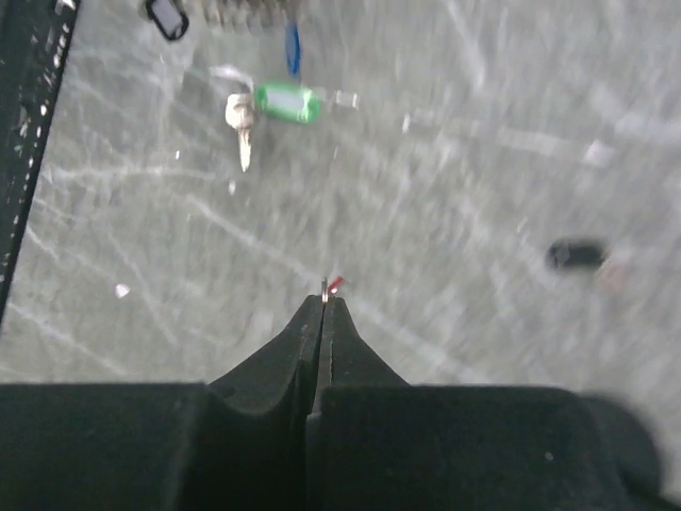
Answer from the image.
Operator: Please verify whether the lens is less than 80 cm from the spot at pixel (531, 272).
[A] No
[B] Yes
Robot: B
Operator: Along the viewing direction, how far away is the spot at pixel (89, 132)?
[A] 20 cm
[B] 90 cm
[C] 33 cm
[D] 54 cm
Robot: C
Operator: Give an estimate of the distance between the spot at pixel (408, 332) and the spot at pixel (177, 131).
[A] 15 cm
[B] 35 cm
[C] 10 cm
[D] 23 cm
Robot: D
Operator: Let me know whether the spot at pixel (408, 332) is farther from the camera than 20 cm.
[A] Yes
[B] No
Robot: A
